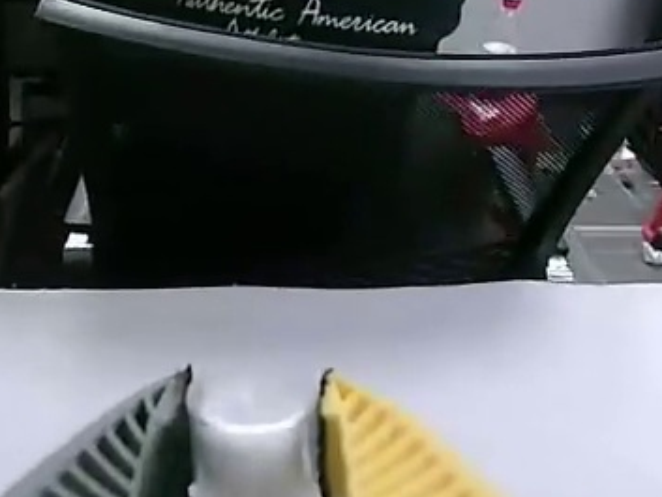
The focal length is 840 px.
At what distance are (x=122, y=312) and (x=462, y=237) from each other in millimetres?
309

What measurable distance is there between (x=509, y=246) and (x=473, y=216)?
0.05 m

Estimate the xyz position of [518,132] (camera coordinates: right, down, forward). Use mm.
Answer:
(141, -88, 647)

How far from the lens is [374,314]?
0.60 meters

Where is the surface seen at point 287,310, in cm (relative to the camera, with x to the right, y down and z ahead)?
(-3.0, 4.3, 59.6)

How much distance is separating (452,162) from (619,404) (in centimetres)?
21.7

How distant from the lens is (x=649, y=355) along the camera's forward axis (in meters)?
0.60

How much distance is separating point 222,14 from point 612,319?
1.494 ft

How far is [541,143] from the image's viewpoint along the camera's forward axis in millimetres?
662

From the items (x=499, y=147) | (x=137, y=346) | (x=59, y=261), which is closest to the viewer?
(x=137, y=346)

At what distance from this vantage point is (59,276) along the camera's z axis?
796mm

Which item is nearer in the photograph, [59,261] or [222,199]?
[222,199]

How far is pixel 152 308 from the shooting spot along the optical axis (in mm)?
583

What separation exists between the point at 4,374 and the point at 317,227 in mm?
285

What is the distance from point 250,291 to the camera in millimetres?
606

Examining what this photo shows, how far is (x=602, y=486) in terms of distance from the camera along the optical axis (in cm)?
51.1

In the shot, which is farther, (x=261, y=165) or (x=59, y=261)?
(x=59, y=261)

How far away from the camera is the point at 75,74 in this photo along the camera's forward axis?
0.58 m

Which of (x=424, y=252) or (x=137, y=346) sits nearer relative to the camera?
(x=137, y=346)

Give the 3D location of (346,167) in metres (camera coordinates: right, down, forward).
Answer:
(0.012, -0.063, 0.658)

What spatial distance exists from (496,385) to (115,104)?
32.8 centimetres

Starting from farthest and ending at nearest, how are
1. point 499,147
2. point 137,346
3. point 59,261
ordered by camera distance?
point 59,261, point 499,147, point 137,346

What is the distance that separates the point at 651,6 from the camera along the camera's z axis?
2090mm
